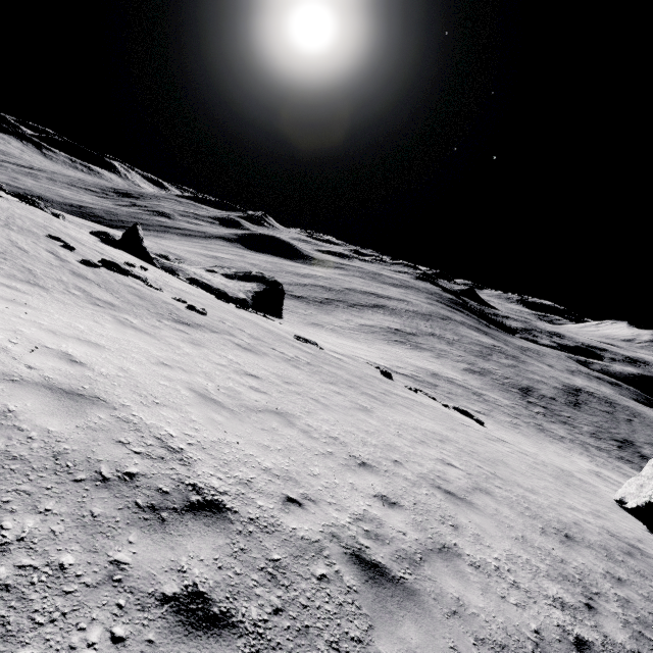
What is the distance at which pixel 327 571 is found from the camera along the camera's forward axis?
3.82 metres

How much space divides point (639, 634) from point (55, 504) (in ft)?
30.5

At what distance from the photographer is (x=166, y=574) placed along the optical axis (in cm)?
282

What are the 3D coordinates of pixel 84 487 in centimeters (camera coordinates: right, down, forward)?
(-228, 151, 307)

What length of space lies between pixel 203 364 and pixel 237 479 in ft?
15.3

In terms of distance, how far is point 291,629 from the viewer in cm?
301

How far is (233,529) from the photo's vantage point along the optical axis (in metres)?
3.60

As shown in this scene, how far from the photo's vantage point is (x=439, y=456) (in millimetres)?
9938

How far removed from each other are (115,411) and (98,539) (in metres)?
1.91

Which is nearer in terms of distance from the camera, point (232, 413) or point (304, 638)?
point (304, 638)

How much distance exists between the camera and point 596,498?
508 inches

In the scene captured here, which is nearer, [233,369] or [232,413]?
[232,413]

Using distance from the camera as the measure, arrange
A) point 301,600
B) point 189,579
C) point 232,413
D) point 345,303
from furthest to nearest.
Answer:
point 345,303
point 232,413
point 301,600
point 189,579

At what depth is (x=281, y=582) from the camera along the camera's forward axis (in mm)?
3369

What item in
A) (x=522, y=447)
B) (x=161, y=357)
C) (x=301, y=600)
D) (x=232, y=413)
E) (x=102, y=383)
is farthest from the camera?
(x=522, y=447)

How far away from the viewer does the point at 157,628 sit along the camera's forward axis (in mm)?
2459

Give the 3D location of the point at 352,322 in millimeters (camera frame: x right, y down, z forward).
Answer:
(4868, -668, 61094)

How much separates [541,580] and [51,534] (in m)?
7.65

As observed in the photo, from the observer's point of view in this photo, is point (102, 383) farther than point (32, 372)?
Yes

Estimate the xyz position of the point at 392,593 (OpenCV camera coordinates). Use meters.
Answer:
(0.83, 3.35, 4.10)

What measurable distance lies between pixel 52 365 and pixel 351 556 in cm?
480

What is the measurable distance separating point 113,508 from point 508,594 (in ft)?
19.4

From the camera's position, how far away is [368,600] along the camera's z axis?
3797 millimetres
